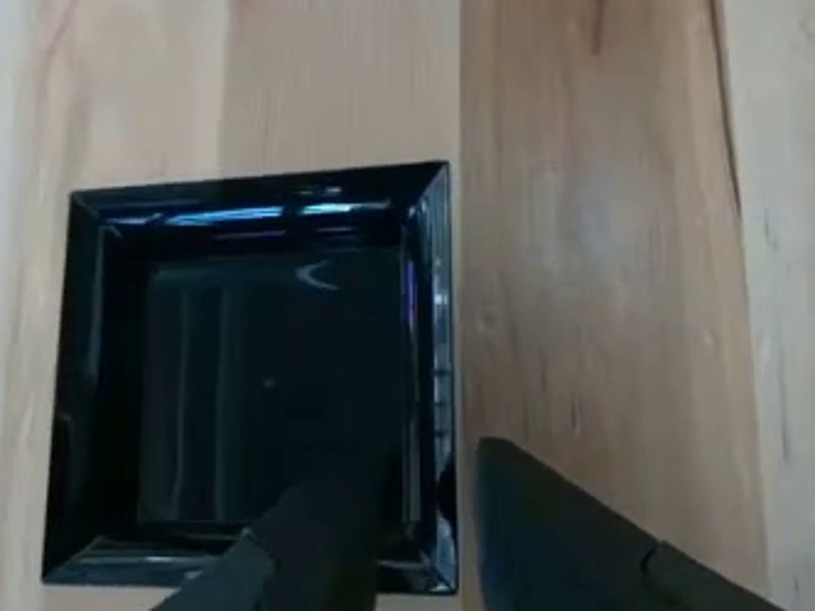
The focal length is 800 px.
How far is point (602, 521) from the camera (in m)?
0.08
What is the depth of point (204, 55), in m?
0.14
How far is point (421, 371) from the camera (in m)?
0.11
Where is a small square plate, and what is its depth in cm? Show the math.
Position in the image: (251, 371)
Opposite edges: (57, 379), (452, 379)
Span in the image = 452 − 57 = 395 px
Real span ≈ 5.6 cm
Depth = focal length × real span ÷ span in the image = 800 × 5.6 ÷ 395 = 11.3 cm
